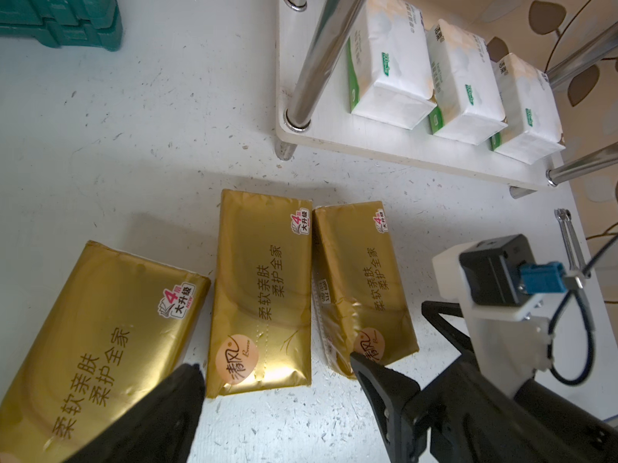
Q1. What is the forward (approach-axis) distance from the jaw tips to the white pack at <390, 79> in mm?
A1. 239 mm forward.

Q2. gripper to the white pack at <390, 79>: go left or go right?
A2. The answer is right.

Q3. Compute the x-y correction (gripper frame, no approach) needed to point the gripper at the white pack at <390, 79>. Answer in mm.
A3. Move the gripper 66 mm right and 98 mm up.

